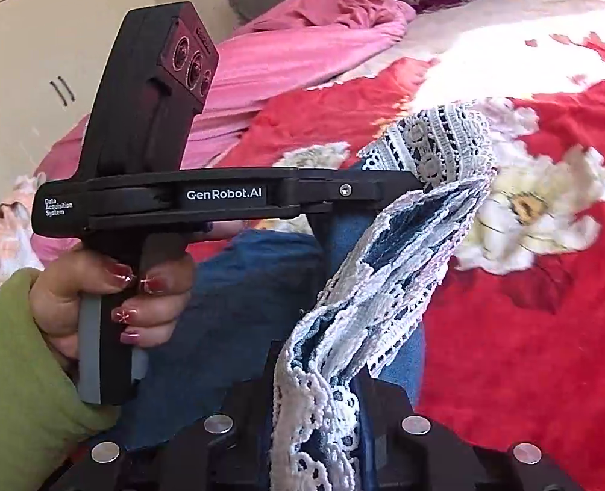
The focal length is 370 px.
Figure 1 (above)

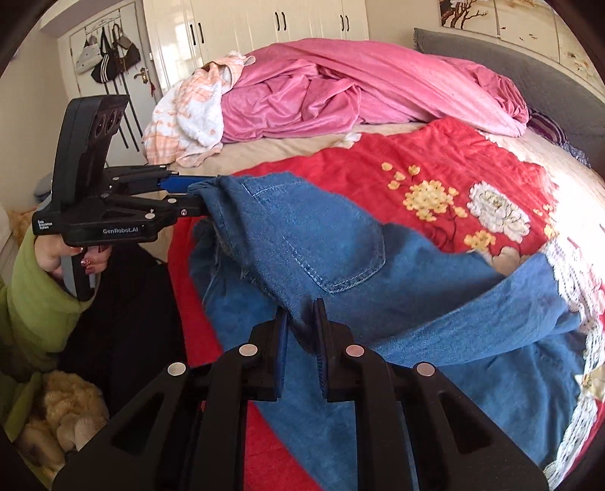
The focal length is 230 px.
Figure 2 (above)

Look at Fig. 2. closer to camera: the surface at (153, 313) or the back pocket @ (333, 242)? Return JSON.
{"result": "back pocket @ (333, 242)"}
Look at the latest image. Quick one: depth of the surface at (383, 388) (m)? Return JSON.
{"result_m": 0.055}
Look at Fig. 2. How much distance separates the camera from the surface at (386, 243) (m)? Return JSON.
{"result_m": 0.175}
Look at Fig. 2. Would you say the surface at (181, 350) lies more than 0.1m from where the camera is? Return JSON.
{"result": true}
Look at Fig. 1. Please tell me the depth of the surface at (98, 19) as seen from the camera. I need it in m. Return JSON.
{"result_m": 2.091}
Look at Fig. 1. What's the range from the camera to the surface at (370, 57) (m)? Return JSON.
{"result_m": 0.974}
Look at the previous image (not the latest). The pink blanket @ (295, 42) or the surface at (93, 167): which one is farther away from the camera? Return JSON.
{"result": "pink blanket @ (295, 42)"}
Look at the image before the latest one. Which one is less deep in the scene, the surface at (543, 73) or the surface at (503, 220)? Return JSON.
{"result": "surface at (503, 220)"}
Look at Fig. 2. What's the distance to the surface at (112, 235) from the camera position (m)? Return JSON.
{"result_m": 0.122}
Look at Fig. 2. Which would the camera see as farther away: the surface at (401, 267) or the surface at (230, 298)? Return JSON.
{"result": "surface at (230, 298)"}
